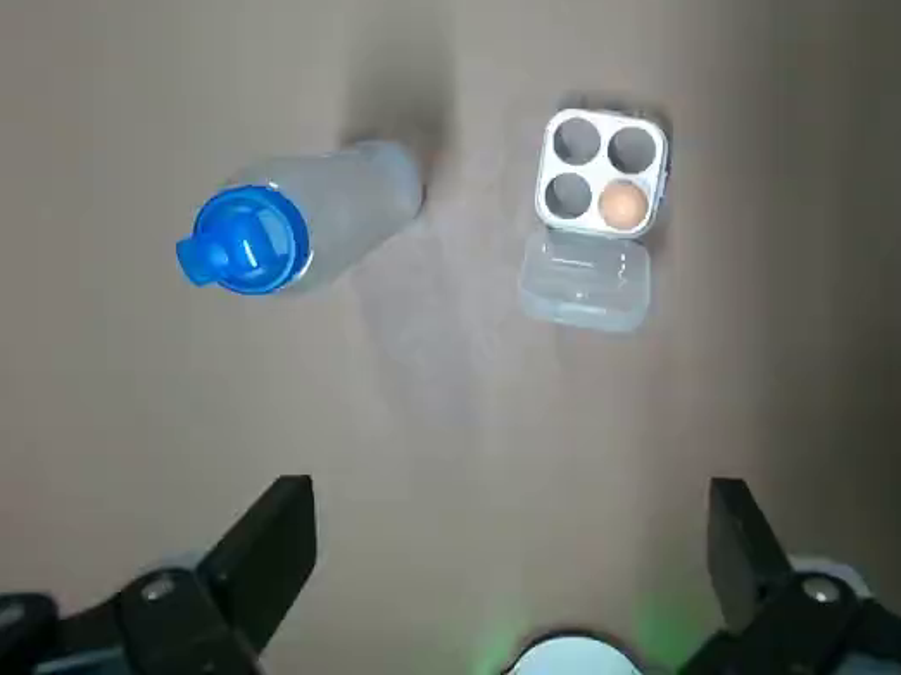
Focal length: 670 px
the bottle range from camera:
383 mm
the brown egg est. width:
41 mm
